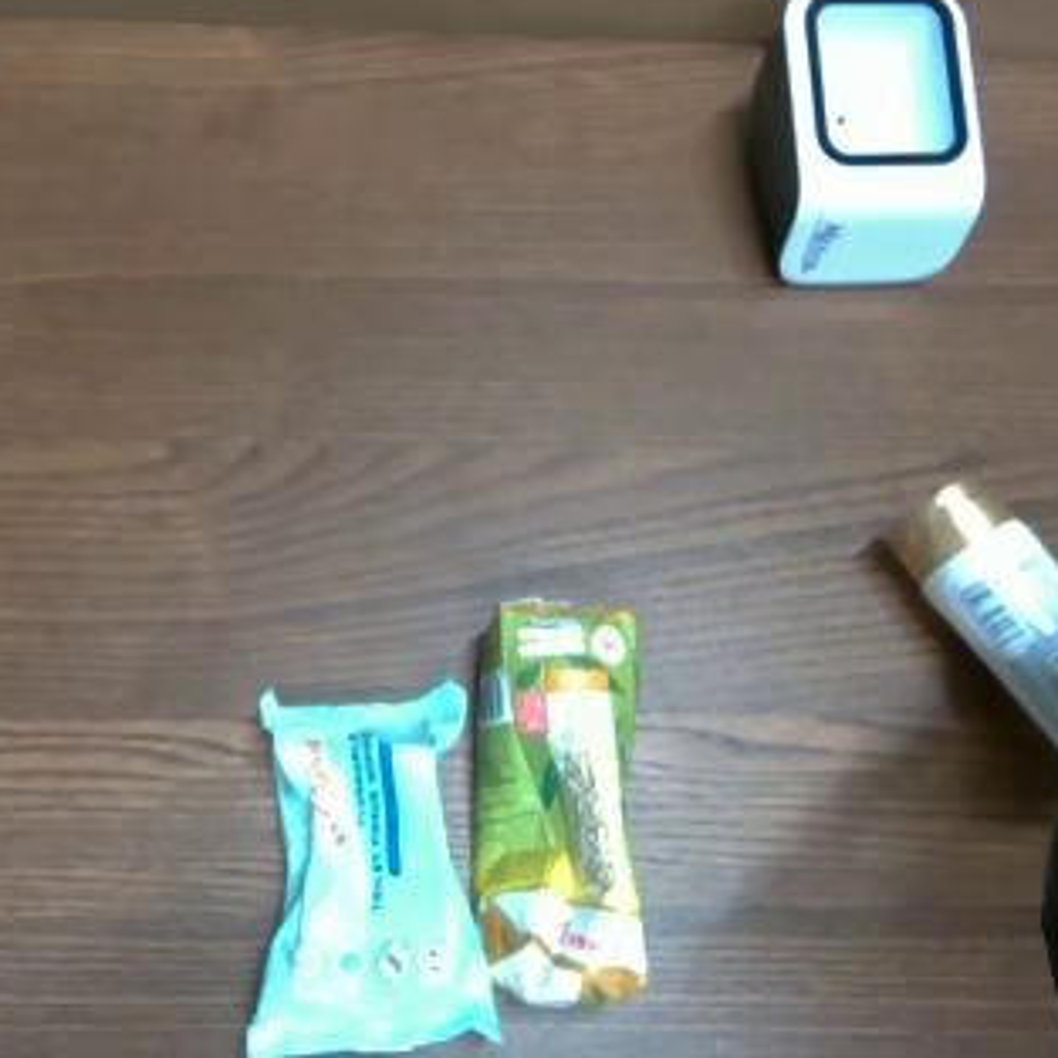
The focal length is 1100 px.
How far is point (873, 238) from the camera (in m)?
0.507
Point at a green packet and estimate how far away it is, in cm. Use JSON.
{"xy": [562, 650], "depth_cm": 39.9}
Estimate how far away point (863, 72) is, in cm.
49.7
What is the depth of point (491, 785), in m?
0.396
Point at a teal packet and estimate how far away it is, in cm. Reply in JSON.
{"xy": [373, 988], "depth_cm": 36.6}
